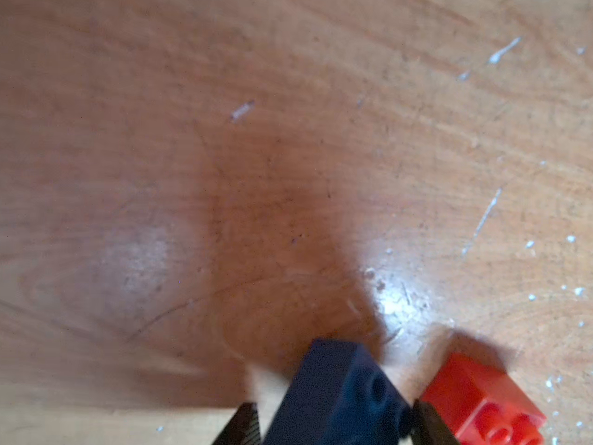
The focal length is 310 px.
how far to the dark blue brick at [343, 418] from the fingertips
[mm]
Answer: 18mm
